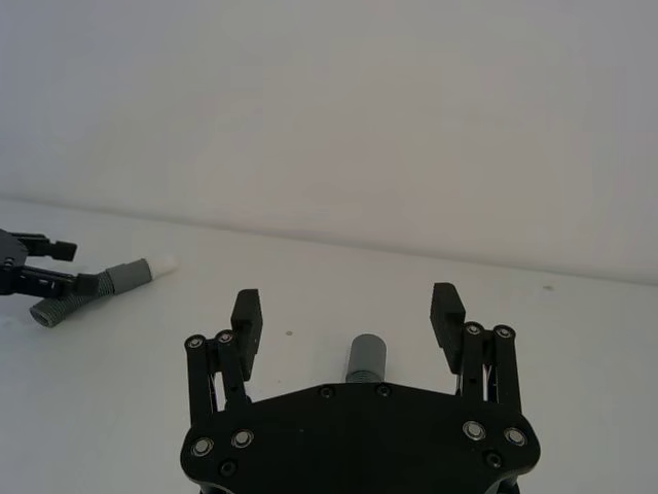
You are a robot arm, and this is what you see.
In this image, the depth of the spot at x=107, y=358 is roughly 31 centimetres.
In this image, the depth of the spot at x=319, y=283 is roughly 40 centimetres.
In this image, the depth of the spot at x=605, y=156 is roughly 34 centimetres.
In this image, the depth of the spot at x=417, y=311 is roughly 37 centimetres.
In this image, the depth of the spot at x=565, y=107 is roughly 33 centimetres.
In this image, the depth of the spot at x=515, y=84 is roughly 33 centimetres.
